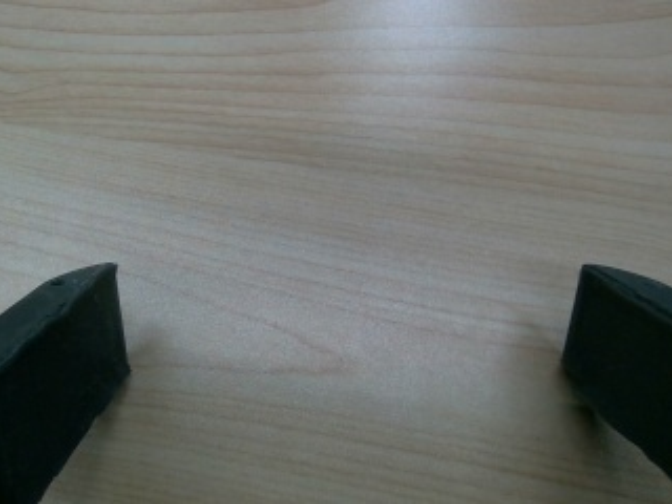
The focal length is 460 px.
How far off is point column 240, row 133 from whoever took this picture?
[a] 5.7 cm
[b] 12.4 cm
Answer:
b
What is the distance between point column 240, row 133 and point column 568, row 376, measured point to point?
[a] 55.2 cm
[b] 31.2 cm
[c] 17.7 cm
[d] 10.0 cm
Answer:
d
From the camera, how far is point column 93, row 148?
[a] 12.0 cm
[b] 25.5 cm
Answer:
a
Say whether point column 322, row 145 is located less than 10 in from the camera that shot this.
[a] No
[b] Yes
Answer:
b
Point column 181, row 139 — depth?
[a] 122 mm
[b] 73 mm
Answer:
a
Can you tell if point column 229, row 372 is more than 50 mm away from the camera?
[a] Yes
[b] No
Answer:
a
